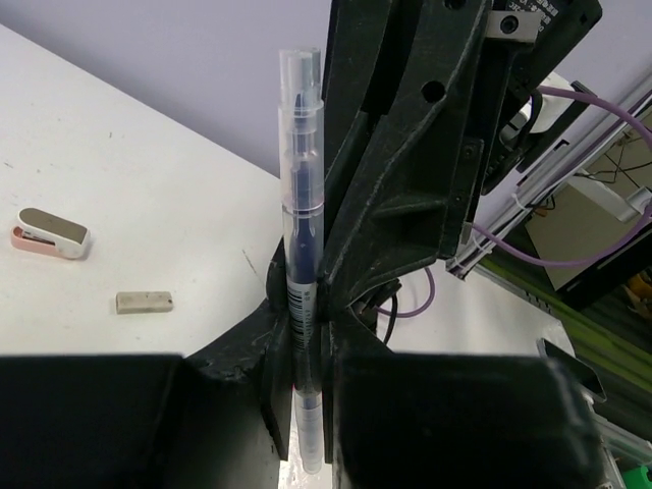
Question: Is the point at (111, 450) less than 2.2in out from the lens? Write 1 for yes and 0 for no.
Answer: 1

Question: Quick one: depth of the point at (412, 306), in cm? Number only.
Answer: 65.6

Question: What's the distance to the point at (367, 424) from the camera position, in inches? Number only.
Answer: 1.3

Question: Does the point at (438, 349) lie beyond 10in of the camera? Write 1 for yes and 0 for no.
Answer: 1

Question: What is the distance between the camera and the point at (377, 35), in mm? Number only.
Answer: 138

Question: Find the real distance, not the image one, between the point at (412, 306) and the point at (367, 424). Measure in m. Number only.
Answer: 0.643

